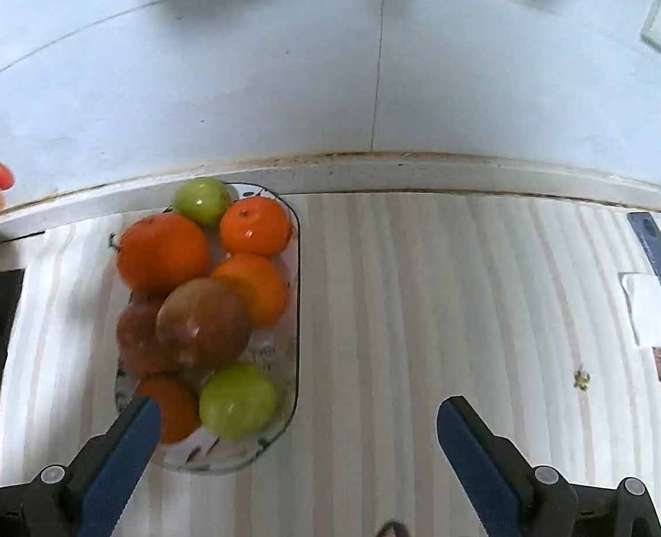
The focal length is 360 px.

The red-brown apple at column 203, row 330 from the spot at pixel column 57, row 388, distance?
22.1 centimeters.
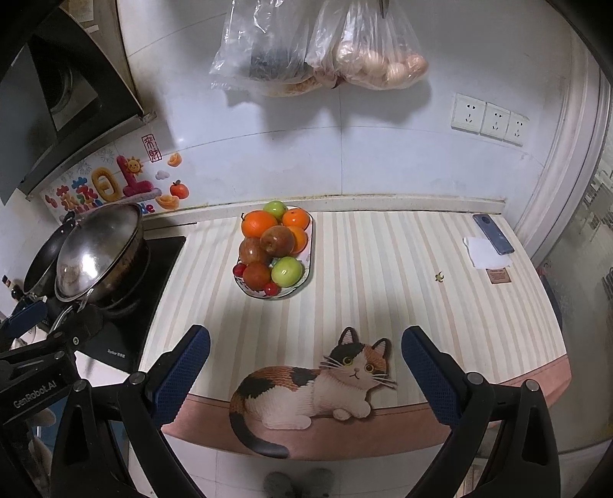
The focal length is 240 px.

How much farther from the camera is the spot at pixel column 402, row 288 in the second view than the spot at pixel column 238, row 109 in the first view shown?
15.6 centimeters.
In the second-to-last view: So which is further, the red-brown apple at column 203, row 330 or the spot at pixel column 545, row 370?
The spot at pixel column 545, row 370.
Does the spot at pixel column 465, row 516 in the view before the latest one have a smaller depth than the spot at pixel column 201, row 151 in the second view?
Yes.
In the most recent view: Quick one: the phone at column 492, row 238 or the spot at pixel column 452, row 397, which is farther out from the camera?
The phone at column 492, row 238.
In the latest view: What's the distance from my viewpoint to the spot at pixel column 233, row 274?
46.9 centimeters.
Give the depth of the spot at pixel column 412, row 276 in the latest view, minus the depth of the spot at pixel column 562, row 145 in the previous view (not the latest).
12.9 centimeters.
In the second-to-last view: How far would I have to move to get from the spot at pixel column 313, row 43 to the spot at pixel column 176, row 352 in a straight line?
25.1 centimeters.
